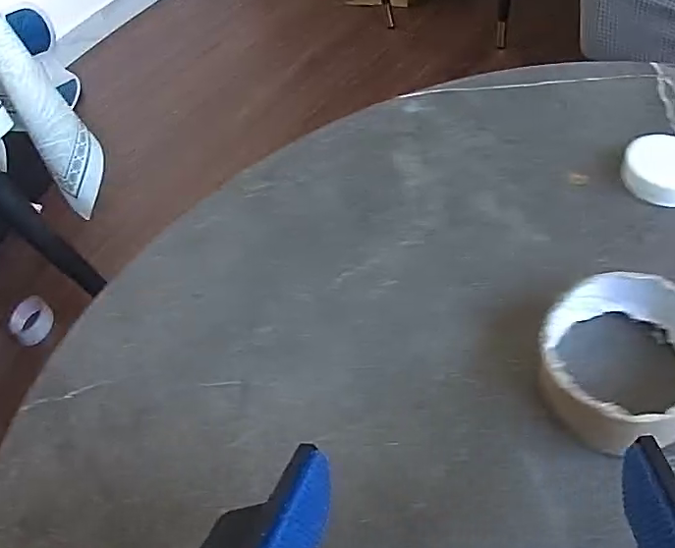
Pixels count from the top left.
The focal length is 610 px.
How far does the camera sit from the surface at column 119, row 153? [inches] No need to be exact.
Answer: 51 inches
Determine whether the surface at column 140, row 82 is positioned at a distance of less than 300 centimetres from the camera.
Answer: yes
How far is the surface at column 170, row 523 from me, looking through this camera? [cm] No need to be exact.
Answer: 16 centimetres
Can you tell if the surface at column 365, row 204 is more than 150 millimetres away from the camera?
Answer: yes
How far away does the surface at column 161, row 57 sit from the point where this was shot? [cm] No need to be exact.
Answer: 158 centimetres
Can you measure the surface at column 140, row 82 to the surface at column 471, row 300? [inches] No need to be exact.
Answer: 61 inches
